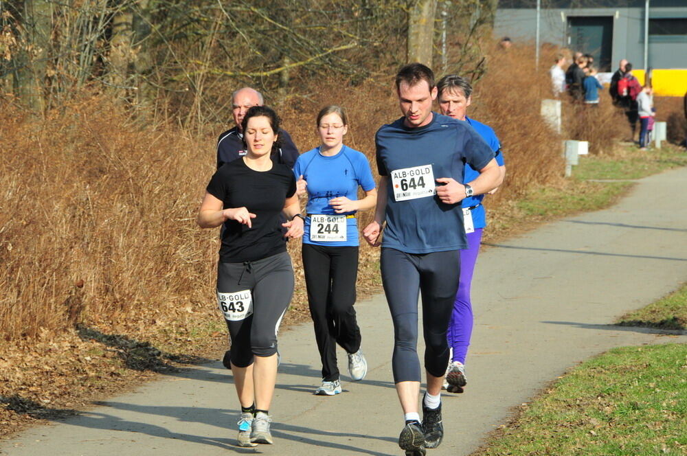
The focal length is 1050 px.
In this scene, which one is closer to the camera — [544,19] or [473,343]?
[473,343]

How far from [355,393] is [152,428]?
147 centimetres

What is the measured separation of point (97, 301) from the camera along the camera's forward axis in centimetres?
898

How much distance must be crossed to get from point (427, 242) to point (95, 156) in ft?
19.7

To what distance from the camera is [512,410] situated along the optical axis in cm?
652

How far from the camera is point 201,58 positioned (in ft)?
54.7

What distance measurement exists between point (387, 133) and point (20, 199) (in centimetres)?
397

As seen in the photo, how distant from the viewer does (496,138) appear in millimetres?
7102

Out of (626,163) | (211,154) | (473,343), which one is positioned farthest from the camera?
(626,163)

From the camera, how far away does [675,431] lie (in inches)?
223

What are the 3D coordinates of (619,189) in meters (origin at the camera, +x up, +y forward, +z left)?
(0.75, 20.41, -5.36)

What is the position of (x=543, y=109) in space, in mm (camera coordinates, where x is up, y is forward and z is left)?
(2333, 20688, -3929)

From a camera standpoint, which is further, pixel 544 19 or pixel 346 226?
pixel 544 19

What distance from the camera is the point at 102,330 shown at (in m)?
8.79

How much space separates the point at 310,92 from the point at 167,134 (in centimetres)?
533

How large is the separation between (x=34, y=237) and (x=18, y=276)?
381 mm

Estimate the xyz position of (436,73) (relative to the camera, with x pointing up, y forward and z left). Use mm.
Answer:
(2674, 18219, -1614)

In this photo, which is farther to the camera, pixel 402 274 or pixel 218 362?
pixel 218 362

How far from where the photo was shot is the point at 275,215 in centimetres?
596

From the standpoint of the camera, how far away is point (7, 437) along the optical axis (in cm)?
606

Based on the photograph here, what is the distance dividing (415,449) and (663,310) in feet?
17.3

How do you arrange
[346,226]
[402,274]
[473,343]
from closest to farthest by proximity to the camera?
1. [402,274]
2. [346,226]
3. [473,343]

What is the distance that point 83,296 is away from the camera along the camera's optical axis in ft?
28.9
